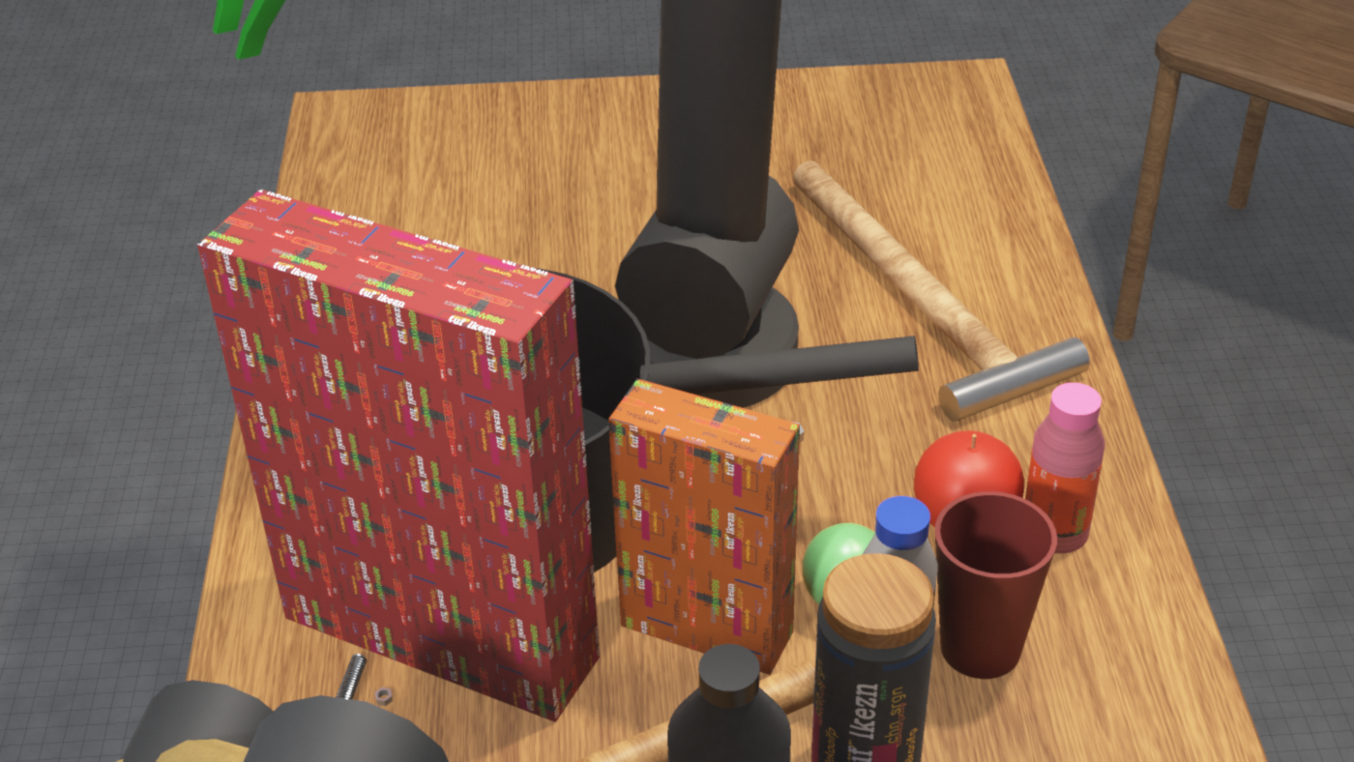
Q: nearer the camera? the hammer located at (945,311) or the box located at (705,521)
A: It looks like the box is nearer.
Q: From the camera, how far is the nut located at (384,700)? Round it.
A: Roughly 110 cm from the viewpoint.
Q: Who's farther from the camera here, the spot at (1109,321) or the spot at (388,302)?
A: The spot at (1109,321) is more distant.
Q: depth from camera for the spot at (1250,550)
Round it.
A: Looks like 222 cm.
